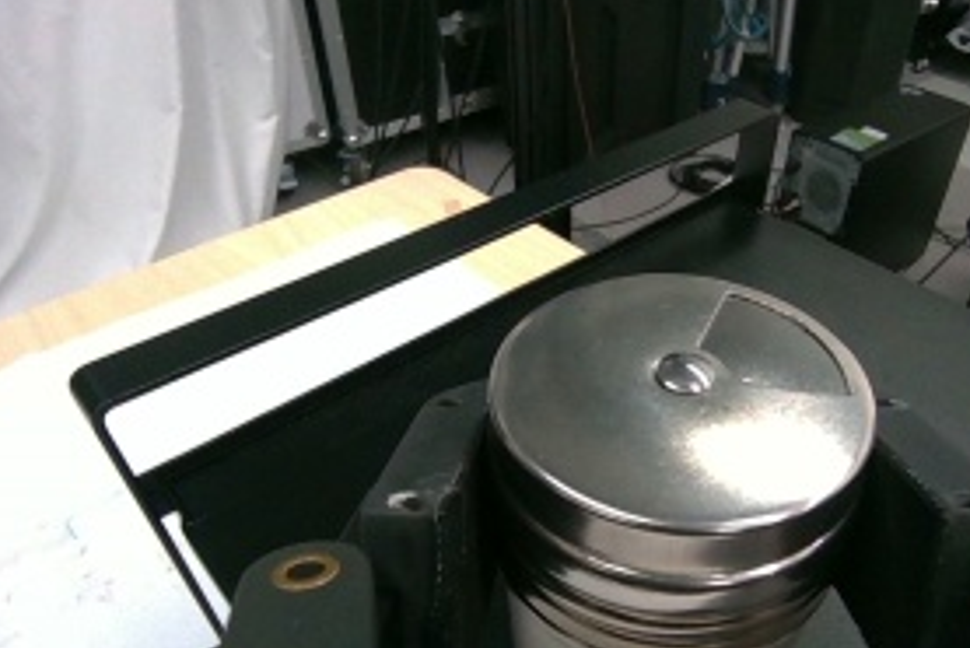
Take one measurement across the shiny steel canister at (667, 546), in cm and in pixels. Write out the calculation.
True size ~ 3.1 cm
Edge pixels: (506, 546), (831, 546)
Size in the image = 831 - 506 = 325 px
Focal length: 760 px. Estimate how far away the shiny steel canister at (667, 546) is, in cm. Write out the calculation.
Distance from the camera = focal length * true size / size in the image = 760 * 3.1 / 325 = 7.2 cm
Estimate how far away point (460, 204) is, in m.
0.595
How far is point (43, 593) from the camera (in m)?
0.315
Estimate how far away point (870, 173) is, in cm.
137.3
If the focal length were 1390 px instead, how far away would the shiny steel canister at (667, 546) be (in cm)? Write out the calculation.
Distance from the camera = focal length * true size / size in the image = 1390 * 3.1 / 325 = 13.3 cm
